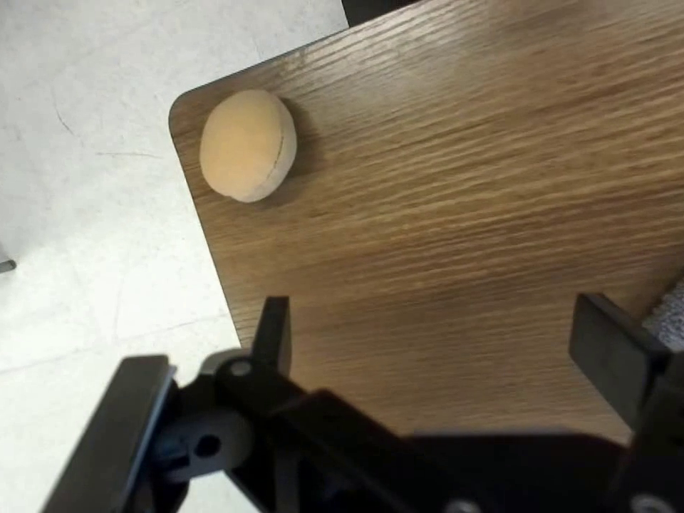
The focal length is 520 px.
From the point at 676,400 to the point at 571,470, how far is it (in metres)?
0.026

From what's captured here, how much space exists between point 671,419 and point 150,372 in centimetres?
9.8

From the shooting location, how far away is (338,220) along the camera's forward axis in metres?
0.269

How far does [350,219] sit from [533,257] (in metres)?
0.090

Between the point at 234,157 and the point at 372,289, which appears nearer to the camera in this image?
the point at 234,157

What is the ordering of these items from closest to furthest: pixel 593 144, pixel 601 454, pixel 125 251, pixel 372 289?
pixel 601 454 → pixel 593 144 → pixel 372 289 → pixel 125 251

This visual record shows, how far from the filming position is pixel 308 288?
0.924 ft

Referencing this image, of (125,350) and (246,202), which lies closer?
(246,202)

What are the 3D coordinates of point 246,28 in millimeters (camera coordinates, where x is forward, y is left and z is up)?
(1005, 182, 437)

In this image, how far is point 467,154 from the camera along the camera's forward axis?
244 millimetres

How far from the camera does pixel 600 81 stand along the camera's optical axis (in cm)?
22.2

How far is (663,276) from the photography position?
9.16 inches

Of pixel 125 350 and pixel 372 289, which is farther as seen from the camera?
pixel 125 350

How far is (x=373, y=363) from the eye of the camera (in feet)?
0.923

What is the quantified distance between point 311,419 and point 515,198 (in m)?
0.184

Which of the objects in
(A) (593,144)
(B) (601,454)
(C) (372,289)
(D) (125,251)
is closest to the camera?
(B) (601,454)

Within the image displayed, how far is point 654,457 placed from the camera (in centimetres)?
7.8

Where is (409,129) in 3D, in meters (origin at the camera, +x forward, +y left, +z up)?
(0.249, -0.032, 0.061)

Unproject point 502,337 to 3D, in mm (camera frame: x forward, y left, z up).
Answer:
(259, -80, -40)

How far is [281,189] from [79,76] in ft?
3.518

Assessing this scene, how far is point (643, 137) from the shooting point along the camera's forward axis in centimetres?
22.3

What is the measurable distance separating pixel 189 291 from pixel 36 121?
0.522 metres

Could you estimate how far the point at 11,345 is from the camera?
1.332 m
